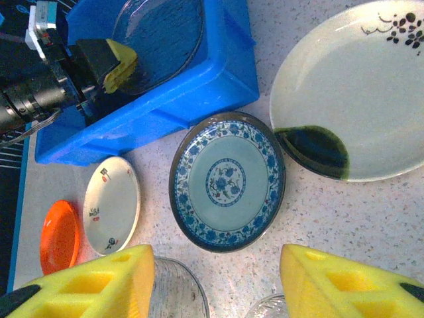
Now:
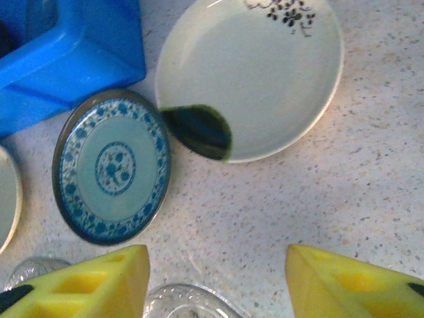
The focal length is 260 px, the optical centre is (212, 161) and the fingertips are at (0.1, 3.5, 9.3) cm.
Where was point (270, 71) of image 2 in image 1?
[392, 93]
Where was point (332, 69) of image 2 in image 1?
out of view
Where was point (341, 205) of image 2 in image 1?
out of view
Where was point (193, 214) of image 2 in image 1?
[304, 230]
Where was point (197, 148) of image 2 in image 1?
[310, 166]
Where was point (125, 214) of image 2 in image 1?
[234, 224]
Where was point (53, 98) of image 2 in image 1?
[177, 119]
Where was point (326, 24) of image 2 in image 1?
out of view
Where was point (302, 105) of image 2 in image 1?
out of view
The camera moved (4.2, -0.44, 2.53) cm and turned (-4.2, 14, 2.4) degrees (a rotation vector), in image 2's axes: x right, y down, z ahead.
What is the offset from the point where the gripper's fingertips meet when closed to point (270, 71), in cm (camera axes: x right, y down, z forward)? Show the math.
Same point in image 1: (392, 93)
Lens distortion: small
With the camera's turn undone = (392, 93) rotated by (4.2, -14, -2.4) degrees = (310, 76)
Disparity in x = 310 − 270 = 40 px
Pixels from centre = 310 − 212 = 98 px
Depth = (focal length × move right − pixels from centre × move ahead) ÷ disparity = (260 × 4.2 − 98 × 2.53) ÷ 40 = (1092 − 247.94) ÷ 40 = 844.06 ÷ 40 = 21.1 cm
Right of the camera = (x − centre x) × depth ÷ focal length = (270 − 212) × 21.1 ÷ 260 = 4.7 cm
Down from the camera = (y − centre y) × depth ÷ focal length = (71 − 161) × 21.1 ÷ 260 = -7.3 cm
Offset = (right, down, depth) − fingertips = (4.7, -7.3, 21.1) − (0.1, 3.5, 9.3) = (4.6, -10.8, 11.8) cm
Is that point where the fingertips would close? no
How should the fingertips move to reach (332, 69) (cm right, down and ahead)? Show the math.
Same point in image 1: out of view, so can't triangulate
Depth ≈ 18.2 cm
Right of the camera = (x − centre x) × depth ÷ focal length = (332 − 212) × 18.2 ÷ 260 = 8.4 cm
Down from the camera = (y − centre y) × depth ÷ focal length = (69 − 161) × 18.2 ÷ 260 = -6.4 cm
Offset = (right, down, depth) − fingertips = (8.4, -6.4, 18.2) − (0.1, 3.5, 9.3) = (8.3, -9.9, 8.9) cm
Is that point where the fingertips would close? no
